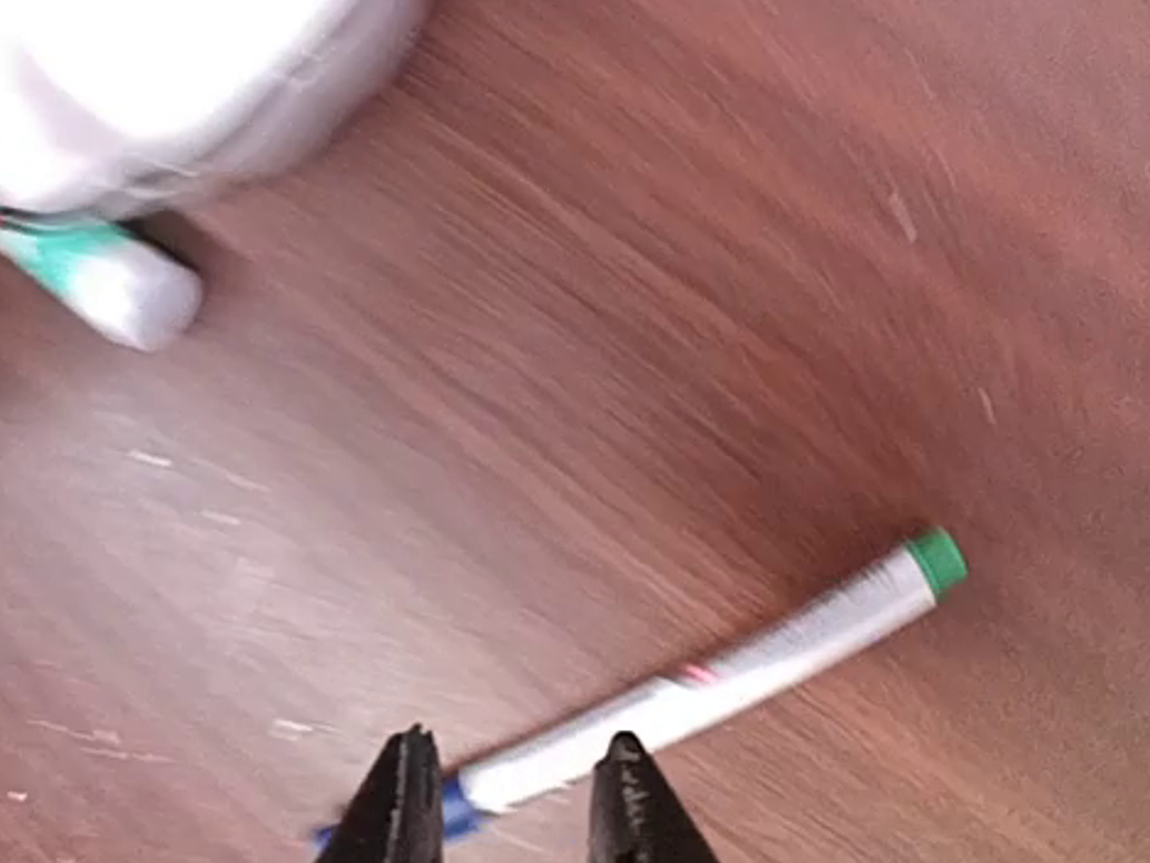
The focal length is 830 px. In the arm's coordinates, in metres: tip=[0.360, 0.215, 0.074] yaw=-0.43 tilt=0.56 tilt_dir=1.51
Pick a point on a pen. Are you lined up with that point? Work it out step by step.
Pen: at (734, 660)
Where the gripper would land: (581, 642)
Gap right in the image ≈ 0.028 m
Gap up in the image ≈ -0.001 m
Image right, in the arm's axes = (cos(yaw), sin(yaw)) = (cos(-0.43), sin(-0.43)) = (0.909, -0.417)
Image up, in the arm's axes = (-sin(yaw), cos(yaw)) = (0.417, 0.909)
Move = gap right × image right + gap up × image up = 0.028 × (0.909, -0.417) + (-0.001) × (0.417, 0.909) = (0.025, -0.013) m
Target = tip + move = (0.360, 0.215) + (0.025, -0.013) = (0.385, 0.202) m
Distance to move = √(0.025² + (-0.013)²) = 0.028 m
Lined up (within 0.02 m)? 0.028 ≥ 0.02, so no
